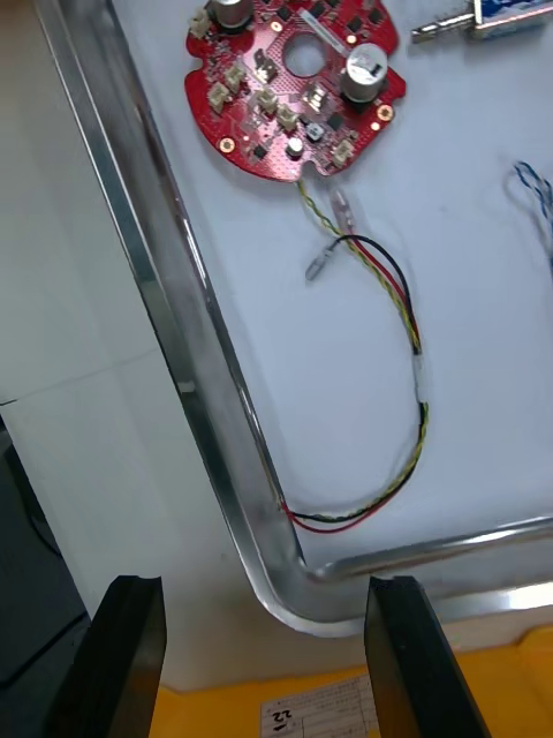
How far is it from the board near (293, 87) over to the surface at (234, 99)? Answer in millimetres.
25

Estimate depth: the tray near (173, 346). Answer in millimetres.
203

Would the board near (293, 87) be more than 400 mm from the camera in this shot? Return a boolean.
False

